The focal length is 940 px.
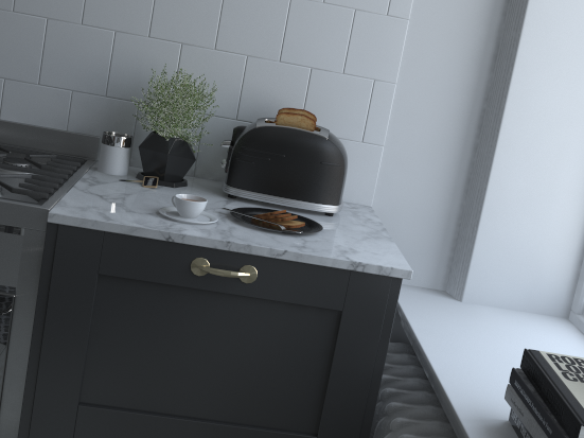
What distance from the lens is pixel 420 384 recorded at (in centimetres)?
217

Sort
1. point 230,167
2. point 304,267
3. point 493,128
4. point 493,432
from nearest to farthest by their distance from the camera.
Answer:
1. point 493,432
2. point 304,267
3. point 230,167
4. point 493,128

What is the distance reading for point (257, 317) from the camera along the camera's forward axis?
1918 millimetres

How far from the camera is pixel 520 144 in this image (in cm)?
240

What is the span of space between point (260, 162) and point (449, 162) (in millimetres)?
558

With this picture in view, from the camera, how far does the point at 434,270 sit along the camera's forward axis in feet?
8.38

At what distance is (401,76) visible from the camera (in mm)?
2434

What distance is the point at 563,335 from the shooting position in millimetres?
2346

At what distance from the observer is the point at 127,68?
7.85 feet

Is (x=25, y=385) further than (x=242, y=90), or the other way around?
(x=242, y=90)

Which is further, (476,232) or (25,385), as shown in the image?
(476,232)

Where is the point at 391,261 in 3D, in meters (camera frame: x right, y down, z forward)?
(0.21, 0.09, 1.94)

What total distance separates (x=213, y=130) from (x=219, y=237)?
2.02 feet

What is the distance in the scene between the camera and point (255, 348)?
193 cm

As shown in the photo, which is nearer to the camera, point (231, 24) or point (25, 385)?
point (25, 385)

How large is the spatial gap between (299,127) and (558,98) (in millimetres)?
683

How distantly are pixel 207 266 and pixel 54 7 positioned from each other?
2.90 feet

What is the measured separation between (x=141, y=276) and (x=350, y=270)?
16.3 inches

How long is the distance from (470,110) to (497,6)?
0.91ft

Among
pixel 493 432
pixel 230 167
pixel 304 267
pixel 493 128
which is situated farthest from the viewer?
pixel 493 128

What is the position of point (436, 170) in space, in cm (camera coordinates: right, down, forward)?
(39, -13, 249)

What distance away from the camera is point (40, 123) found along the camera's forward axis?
2.41 m

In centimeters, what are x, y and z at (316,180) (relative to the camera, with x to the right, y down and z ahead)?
(6, -9, 224)
